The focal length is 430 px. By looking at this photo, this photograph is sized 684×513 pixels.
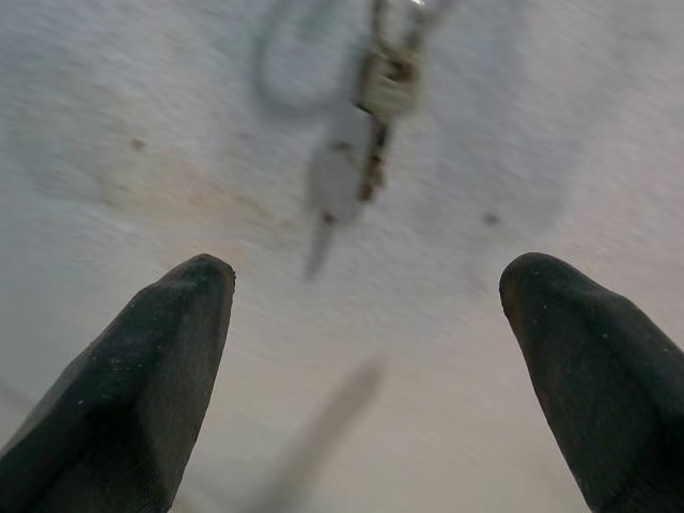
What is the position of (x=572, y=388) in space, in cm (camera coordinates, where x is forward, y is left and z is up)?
(7.5, -4.0, -2.4)

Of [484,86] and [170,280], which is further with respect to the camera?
[484,86]

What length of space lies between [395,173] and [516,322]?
0.168 feet

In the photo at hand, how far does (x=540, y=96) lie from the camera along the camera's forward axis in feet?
0.348

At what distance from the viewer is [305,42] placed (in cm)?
10.3

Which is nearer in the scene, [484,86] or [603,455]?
[603,455]

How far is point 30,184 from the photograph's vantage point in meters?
0.146

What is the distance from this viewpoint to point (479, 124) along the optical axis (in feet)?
0.365

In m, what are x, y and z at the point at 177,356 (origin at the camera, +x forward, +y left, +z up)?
(0.068, 0.026, -0.017)

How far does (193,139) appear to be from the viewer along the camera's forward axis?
126 mm

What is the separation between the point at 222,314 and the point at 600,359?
0.237 feet

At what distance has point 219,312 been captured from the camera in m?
0.093

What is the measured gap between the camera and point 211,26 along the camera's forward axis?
105 millimetres

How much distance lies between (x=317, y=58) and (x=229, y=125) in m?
0.033

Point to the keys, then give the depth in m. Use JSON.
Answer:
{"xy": [373, 128], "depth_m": 0.116}

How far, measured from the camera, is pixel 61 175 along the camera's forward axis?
0.465 ft

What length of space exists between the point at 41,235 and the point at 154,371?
132 millimetres

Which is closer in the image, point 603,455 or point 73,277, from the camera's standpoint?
point 603,455
